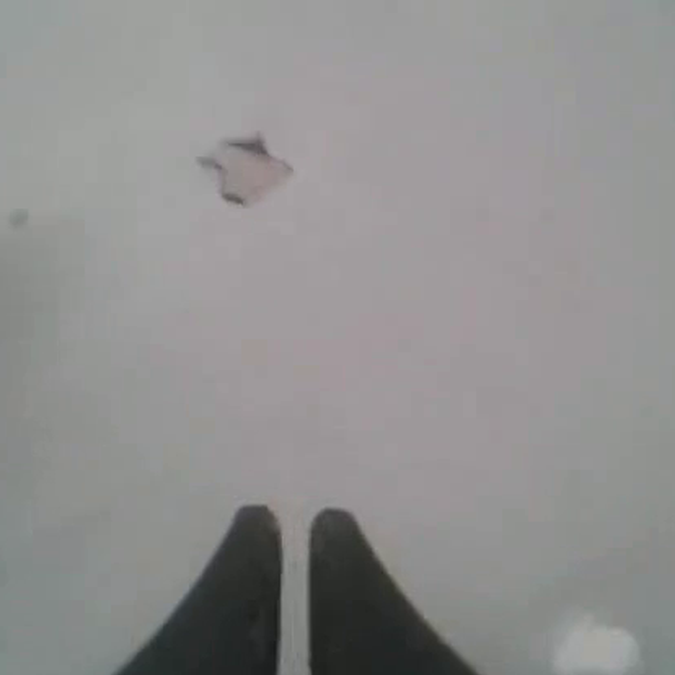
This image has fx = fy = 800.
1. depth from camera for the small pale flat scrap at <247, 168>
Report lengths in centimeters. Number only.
23.8
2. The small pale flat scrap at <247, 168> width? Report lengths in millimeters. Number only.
19
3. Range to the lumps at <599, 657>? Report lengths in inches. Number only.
8.1
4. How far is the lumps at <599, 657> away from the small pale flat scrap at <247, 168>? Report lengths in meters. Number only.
0.164
